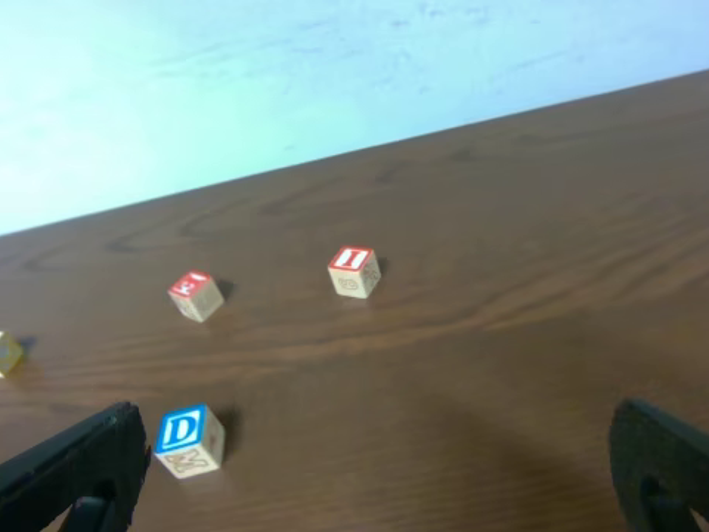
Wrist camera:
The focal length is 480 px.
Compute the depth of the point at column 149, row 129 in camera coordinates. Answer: 24.7 in.
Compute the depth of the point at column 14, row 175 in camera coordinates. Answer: 26.0 in.
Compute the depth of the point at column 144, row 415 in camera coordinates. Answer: 14.1 in.
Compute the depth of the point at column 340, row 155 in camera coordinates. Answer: 24.5 in.
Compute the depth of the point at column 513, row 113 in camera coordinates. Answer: 24.5 in.
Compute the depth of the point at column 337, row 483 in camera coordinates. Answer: 11.0 in.
